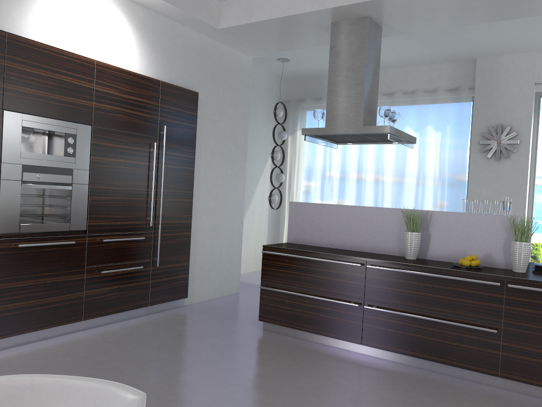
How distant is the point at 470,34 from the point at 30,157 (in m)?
5.20

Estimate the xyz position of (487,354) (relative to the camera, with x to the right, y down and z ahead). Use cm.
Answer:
(164, 115, 357)

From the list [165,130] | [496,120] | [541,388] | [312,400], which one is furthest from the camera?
[496,120]

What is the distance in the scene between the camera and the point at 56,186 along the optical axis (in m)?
4.01

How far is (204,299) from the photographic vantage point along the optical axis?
5.85 m

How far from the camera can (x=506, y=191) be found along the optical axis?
652 centimetres

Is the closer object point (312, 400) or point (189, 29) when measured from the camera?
point (312, 400)

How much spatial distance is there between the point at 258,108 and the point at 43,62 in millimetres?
4547

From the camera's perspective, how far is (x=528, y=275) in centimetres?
360

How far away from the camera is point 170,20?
511 cm

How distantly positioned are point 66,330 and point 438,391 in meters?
3.19

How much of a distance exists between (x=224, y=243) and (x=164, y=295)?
1190 mm

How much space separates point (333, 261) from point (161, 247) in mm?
1959

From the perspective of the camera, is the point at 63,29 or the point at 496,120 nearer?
the point at 63,29

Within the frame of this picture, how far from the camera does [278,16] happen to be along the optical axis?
16.0ft

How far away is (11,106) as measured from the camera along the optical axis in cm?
368

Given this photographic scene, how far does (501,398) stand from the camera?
336 cm

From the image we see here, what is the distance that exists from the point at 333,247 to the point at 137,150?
7.28ft

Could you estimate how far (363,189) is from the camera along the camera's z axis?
7.77 metres

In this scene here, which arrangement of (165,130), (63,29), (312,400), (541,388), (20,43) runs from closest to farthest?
(312,400)
(541,388)
(20,43)
(63,29)
(165,130)

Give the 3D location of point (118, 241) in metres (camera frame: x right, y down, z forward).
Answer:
(-1.50, 0.38, 4.61)

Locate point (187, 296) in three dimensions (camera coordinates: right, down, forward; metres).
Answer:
(-0.98, 1.09, 5.50)

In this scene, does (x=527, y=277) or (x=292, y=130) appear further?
(x=292, y=130)
